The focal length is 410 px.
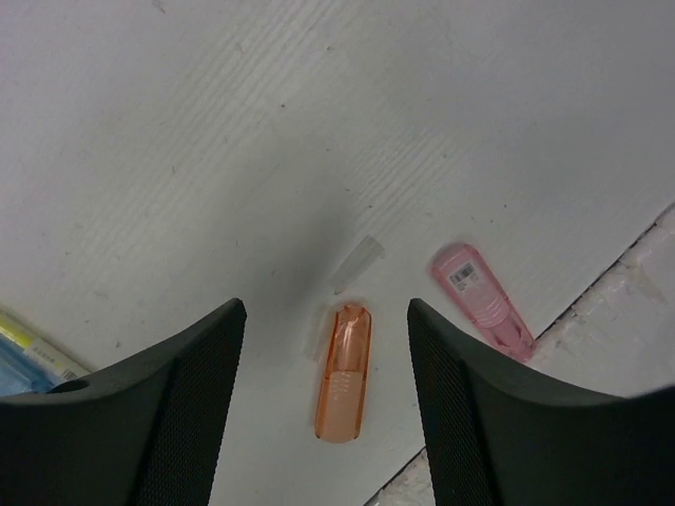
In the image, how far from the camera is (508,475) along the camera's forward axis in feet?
0.213

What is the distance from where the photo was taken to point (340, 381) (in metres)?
0.229

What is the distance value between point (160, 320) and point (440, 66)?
0.195 m

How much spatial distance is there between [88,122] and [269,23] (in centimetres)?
9.6

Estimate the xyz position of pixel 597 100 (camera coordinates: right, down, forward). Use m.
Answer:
(0.132, -0.081, 0.212)

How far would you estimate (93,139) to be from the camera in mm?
193

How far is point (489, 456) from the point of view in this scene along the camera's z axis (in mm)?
72

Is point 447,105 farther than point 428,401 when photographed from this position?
Yes

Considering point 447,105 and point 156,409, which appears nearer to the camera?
point 156,409

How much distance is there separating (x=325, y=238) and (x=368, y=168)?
0.141 ft

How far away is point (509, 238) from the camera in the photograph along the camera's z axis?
229 mm

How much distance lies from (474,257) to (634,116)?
11.4cm

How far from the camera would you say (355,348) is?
0.225 m

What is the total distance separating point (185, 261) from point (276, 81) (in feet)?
0.333

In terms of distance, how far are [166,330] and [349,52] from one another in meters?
0.172

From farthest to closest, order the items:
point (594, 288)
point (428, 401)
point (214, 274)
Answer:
point (594, 288) → point (214, 274) → point (428, 401)

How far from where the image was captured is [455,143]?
0.211 m

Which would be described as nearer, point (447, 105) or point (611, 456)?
point (611, 456)

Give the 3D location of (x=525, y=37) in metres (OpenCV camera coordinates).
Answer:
(0.089, -0.108, 0.200)

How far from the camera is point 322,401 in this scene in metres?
0.234

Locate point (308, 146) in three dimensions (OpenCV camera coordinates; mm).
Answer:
(-18, -55, 204)

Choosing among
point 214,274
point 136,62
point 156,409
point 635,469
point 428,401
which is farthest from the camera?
point 214,274

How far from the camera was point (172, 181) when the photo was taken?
0.202m
